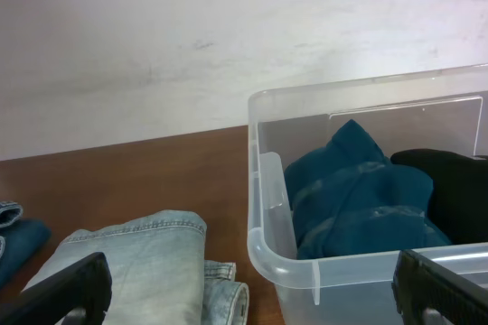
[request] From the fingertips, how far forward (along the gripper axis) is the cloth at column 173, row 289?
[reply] 102 mm
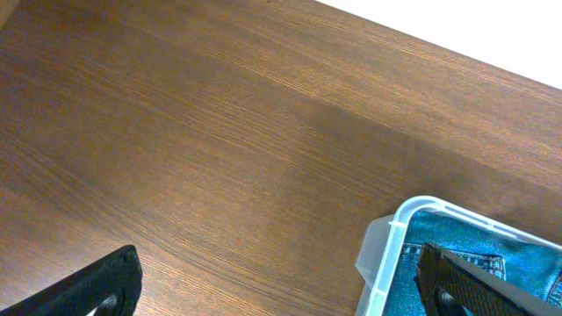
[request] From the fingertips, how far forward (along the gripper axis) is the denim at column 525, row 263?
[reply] 95 mm
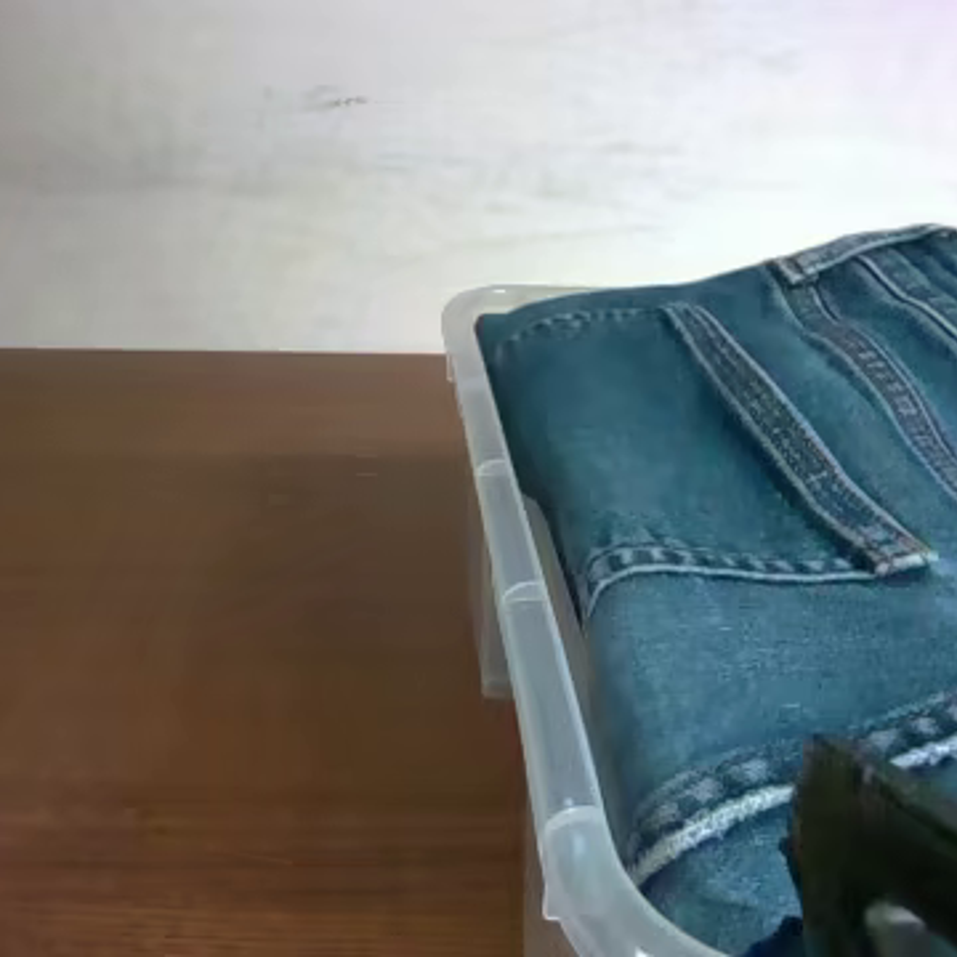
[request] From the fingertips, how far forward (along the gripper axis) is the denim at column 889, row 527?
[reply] 115 mm
